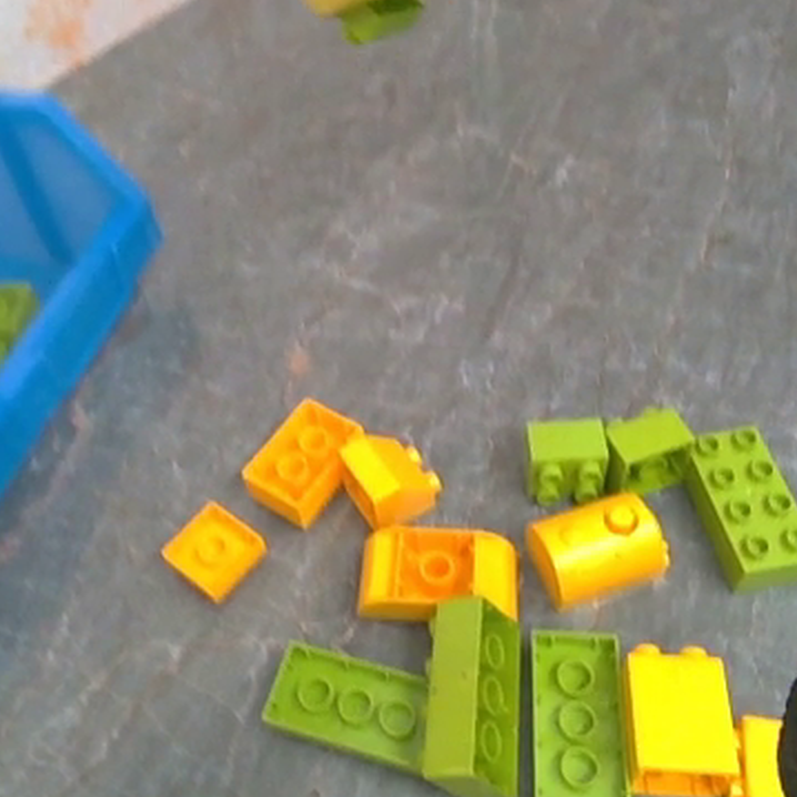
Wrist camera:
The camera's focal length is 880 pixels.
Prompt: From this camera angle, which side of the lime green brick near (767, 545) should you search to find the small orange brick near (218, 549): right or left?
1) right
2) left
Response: 2)

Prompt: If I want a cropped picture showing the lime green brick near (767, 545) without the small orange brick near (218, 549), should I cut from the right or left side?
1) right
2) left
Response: 2)

